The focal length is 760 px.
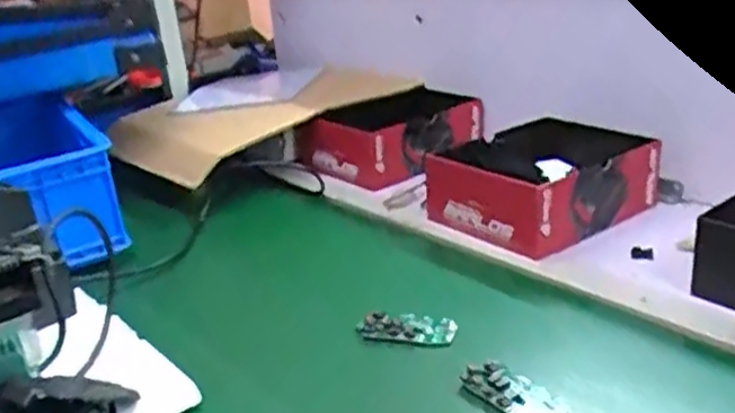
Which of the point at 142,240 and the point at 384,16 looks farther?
the point at 384,16

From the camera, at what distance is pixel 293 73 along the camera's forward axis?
1647mm

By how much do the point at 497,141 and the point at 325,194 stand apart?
0.844 ft

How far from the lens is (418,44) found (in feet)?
4.376

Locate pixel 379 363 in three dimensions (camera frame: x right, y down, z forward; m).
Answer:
(0.011, 0.152, 0.735)

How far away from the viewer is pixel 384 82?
50.65 inches

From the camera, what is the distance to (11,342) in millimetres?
619

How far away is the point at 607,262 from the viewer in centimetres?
84.3

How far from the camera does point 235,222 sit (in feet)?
3.354

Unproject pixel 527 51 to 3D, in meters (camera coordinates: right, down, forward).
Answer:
(0.293, -0.284, 1.392)

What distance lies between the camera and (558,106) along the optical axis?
147.0 cm

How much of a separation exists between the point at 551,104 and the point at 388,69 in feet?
1.151

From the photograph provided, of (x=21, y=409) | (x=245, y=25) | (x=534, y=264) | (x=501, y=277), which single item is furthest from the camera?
(x=245, y=25)

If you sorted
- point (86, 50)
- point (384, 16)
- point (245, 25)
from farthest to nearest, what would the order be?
point (245, 25)
point (384, 16)
point (86, 50)

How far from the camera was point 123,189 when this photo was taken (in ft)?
3.230

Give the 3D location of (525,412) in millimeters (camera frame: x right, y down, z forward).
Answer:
(129, 167, 617)

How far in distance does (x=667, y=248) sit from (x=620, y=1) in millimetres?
681

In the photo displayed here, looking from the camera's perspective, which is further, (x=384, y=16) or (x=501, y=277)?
(x=384, y=16)

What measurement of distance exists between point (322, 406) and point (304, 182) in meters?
0.465

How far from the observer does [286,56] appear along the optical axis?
1.649 meters

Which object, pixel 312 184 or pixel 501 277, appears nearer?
pixel 501 277

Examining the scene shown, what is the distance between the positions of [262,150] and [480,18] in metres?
0.461

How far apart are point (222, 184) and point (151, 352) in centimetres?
37.2
